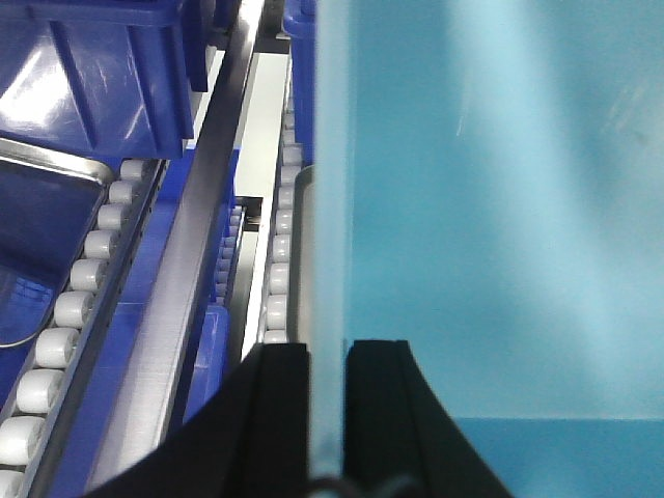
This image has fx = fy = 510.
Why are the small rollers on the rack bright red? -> The rollers aren't red; they are white.
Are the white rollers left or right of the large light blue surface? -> Left
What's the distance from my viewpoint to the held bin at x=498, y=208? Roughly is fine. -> It's 217 mm away.
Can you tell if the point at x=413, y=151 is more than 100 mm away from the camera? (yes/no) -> yes
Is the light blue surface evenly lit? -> No, it has a pale, bright glare towards the upper right.
